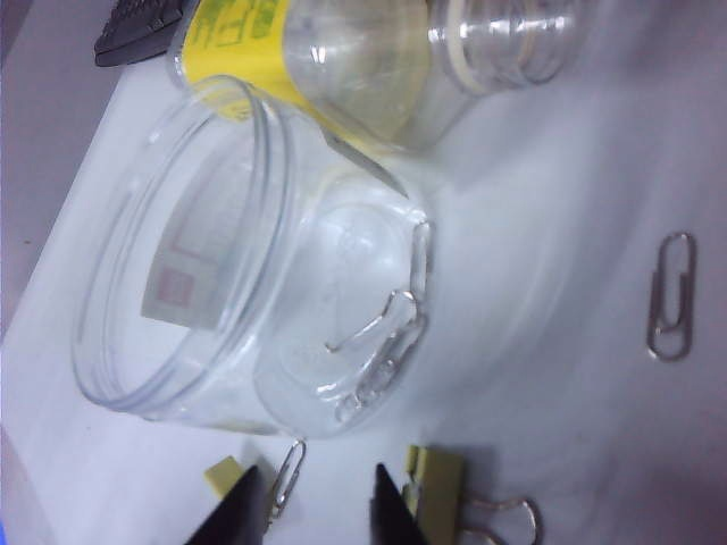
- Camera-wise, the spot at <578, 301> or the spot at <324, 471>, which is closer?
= spot at <578, 301>
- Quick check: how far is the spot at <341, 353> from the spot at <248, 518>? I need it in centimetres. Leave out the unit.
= 9.6
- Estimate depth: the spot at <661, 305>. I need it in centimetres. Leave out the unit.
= 11.4
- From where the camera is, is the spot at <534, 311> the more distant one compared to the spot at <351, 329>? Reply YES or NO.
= NO
